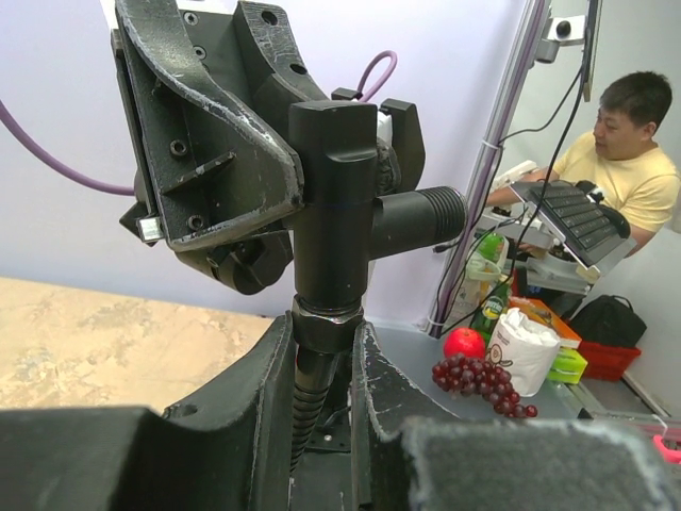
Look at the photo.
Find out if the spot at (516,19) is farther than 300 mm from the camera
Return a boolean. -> true
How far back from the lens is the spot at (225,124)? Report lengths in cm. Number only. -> 13.2
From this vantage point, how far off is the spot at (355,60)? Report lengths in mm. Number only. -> 723
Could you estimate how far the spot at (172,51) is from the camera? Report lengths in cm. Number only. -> 15.0
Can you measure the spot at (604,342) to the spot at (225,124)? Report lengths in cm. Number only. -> 276.6
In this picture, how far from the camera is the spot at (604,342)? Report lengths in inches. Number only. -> 93.5
